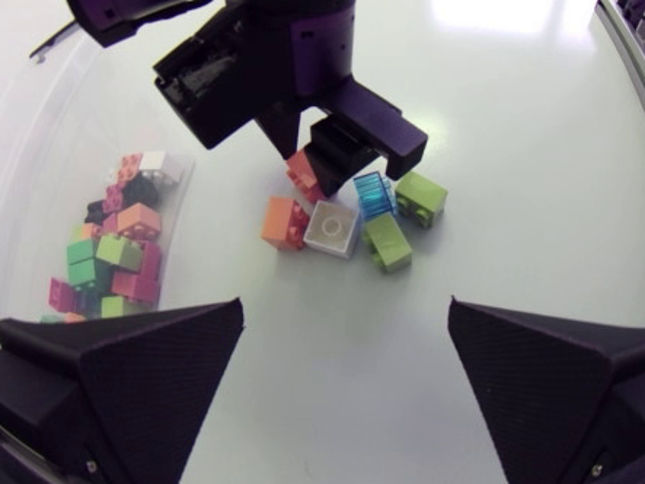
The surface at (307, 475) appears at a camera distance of 0.203 metres.
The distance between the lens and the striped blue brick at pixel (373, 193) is 0.219 metres.
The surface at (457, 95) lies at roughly 0.257 metres from the camera.
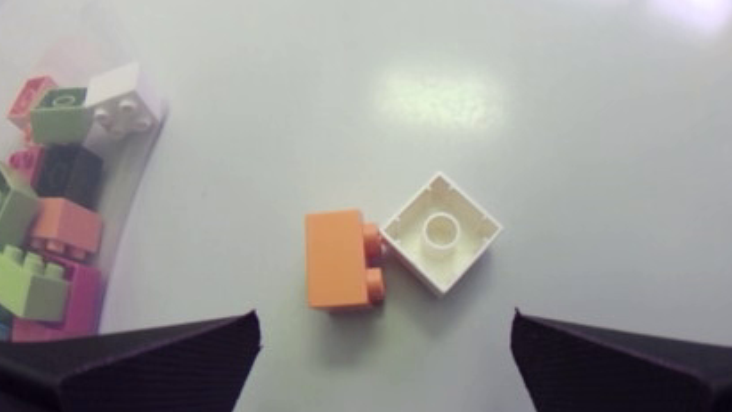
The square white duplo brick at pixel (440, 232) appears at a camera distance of 0.144 metres.
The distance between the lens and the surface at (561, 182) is 0.162 metres.
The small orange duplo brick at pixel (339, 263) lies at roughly 0.129 metres from the camera.
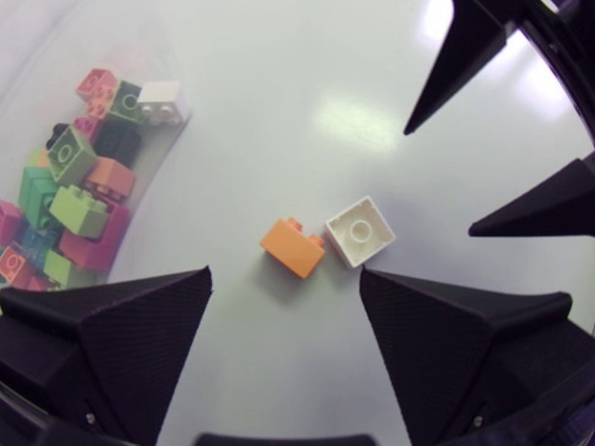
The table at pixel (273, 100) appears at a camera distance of 0.204 metres.
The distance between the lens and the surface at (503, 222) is 0.109 metres.
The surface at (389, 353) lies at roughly 0.082 metres from the camera.
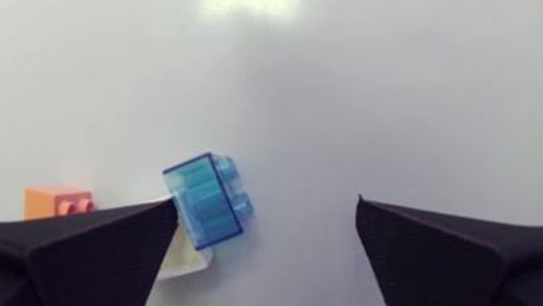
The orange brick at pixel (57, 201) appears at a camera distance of 0.105 metres.
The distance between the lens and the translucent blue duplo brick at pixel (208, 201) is 0.107 metres.
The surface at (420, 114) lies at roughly 0.140 metres from the camera.
